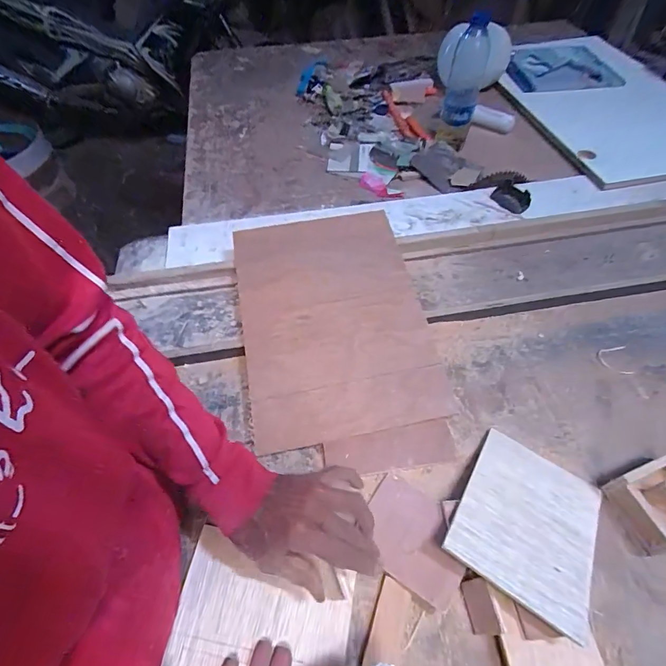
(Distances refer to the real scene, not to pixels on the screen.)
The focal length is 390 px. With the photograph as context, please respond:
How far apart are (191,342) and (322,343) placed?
19.0 cm

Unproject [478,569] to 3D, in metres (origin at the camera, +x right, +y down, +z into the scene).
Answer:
(0.134, 0.217, 0.362)

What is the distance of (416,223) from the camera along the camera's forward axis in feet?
2.362

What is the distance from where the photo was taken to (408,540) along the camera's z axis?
411mm

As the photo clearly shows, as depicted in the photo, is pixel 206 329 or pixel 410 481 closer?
pixel 410 481

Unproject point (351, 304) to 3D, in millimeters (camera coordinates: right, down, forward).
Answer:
(26, -41, 570)

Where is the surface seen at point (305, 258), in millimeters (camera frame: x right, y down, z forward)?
(-43, -114, 607)

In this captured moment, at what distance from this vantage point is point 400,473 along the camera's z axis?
0.454 meters

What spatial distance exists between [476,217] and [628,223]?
241 millimetres

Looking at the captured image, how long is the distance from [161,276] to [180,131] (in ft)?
5.391

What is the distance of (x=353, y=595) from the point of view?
1.278 feet

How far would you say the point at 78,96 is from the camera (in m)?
1.809

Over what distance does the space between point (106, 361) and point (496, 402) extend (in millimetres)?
443

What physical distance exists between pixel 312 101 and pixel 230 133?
22.0 cm

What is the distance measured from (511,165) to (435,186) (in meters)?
0.191

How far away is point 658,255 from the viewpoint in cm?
62.5

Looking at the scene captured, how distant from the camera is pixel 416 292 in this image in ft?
1.927

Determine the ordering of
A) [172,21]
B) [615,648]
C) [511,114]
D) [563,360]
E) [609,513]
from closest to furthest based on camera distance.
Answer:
[615,648] < [609,513] < [563,360] < [511,114] < [172,21]

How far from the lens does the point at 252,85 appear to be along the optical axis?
3.424 feet

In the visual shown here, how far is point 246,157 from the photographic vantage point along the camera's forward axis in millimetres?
854

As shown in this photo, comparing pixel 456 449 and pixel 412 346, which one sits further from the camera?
pixel 412 346

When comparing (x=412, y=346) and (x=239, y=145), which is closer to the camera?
(x=412, y=346)

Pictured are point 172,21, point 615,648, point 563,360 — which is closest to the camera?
point 615,648
